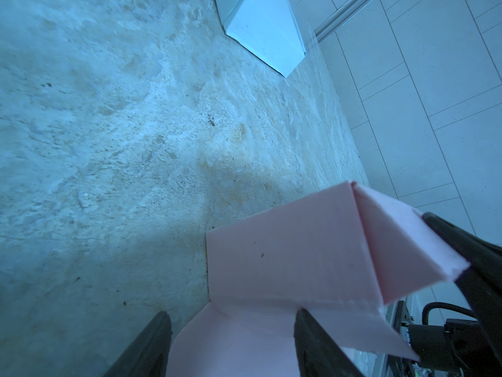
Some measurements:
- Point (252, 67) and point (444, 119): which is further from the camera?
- point (444, 119)
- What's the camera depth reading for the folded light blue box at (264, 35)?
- 29.5 cm
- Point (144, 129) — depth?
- 13.8 cm
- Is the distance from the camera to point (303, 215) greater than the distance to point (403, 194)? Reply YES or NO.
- NO
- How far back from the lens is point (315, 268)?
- 8.7 cm
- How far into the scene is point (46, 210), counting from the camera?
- 8.7 cm
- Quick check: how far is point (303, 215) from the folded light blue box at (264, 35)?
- 28.3 cm
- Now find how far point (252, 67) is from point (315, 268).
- 28.1 cm
